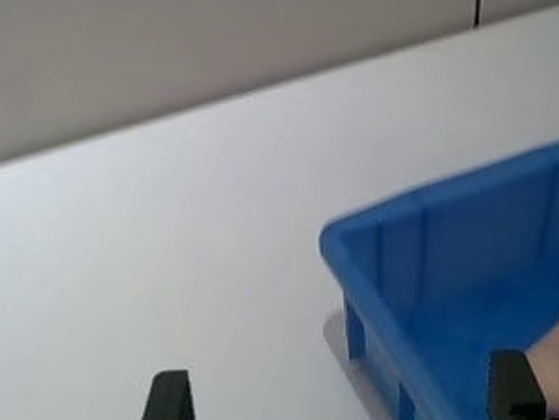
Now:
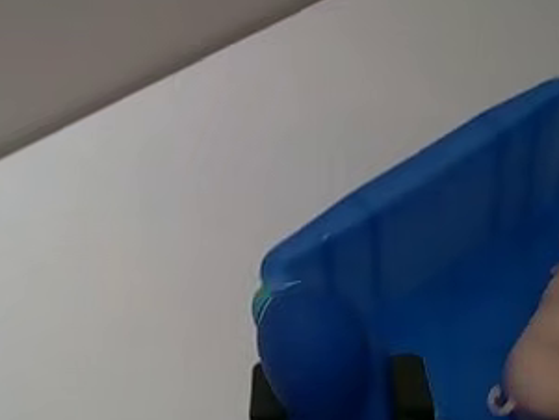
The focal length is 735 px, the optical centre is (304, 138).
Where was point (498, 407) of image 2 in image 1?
hidden
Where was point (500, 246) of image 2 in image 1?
[544, 271]
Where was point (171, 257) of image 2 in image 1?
[256, 227]
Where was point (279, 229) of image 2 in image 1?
hidden
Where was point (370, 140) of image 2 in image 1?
[449, 164]
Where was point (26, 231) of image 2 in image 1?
[142, 184]
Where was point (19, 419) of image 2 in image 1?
[108, 324]
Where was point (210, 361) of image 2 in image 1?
[270, 314]
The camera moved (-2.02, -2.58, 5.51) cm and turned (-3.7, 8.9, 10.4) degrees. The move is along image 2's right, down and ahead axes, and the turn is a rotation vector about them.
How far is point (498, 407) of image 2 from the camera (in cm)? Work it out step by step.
Match in image 1: hidden, so can't triangulate
Depth by eye: about 28.7 cm
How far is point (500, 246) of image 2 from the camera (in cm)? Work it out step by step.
Match in image 1: (544, 271)
Lens distortion: small
With the camera's turn undone = (544, 271) rotated by (3.7, -8.9, -10.4) degrees = (437, 185)
Shift in x = 437 - 500 = -63 px
Pixels from centre = 437 - 304 = 133 px
Depth = (focal length * move right - pixels from centre * move ahead) / shift = (735 * (-2.02) - 133 * 5.51) / (-63) = (-1484.7 - 732.83) / (-63) = -2217.53 / (-63) = 35.2 cm
